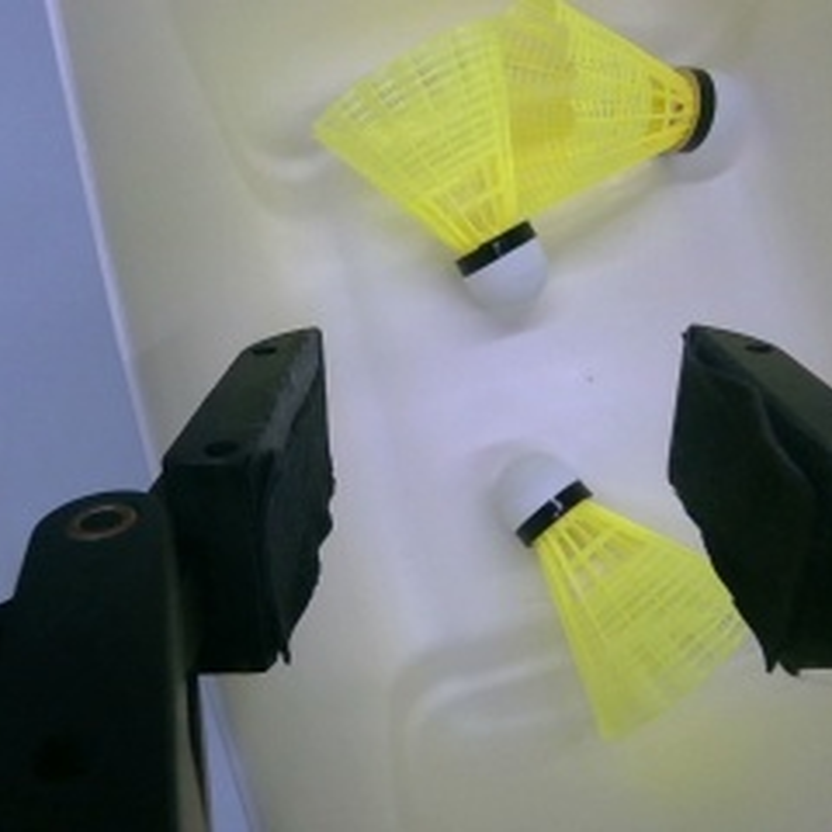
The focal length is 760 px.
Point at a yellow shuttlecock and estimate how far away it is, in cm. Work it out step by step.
Position in the image: (643, 598)
Edges: (557, 603), (683, 545)
Size in the image = √((683 - 557)² + (603 - 545)²) = 139 px
Real size ≈ 4.0 cm
Distance from the camera = focal length × real size / size in the image = 760 × 4.0 / 139 = 21.9 cm
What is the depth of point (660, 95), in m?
0.224
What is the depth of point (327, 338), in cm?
25.3
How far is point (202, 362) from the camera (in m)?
0.248
